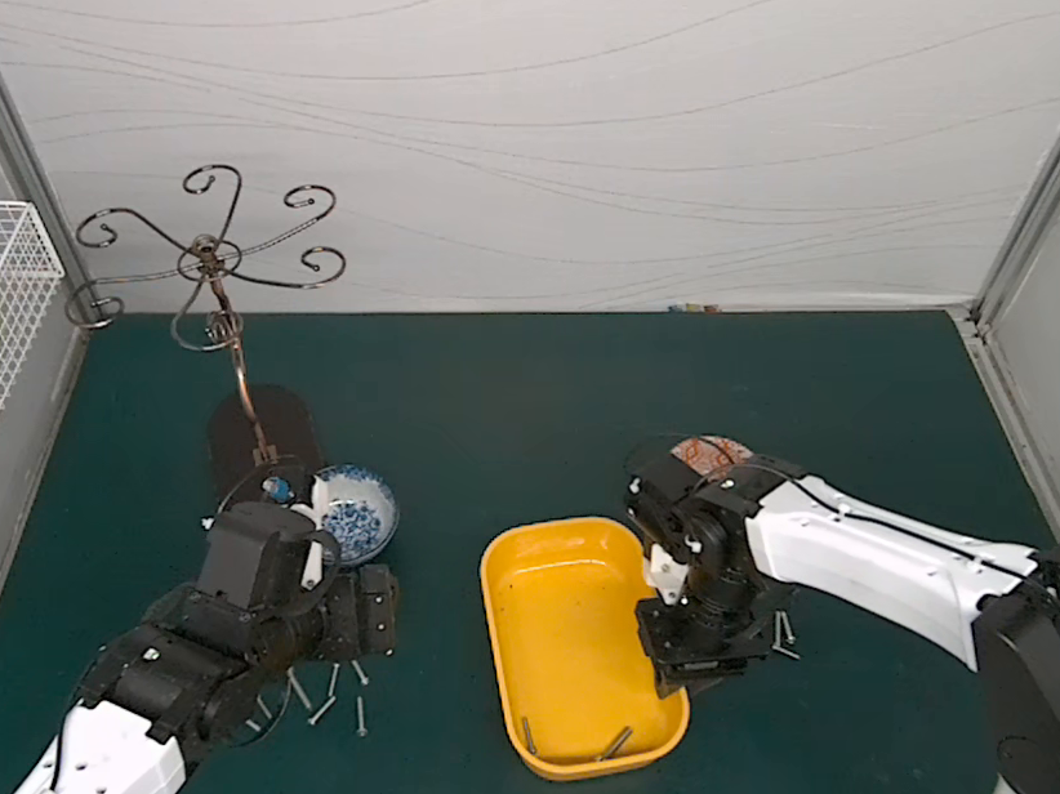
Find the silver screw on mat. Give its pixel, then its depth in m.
(332, 692), 0.906 m
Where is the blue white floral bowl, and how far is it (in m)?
(360, 511), 1.027 m
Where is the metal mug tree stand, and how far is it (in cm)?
(214, 262), 84.0 cm
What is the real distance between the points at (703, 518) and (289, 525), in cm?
29.1
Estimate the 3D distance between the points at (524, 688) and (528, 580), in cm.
10.9
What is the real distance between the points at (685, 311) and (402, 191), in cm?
41.7
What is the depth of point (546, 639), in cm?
94.6
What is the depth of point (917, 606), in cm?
54.6
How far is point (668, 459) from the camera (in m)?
0.774
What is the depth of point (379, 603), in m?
0.724
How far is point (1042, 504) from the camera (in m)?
1.072
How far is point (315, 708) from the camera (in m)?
0.899
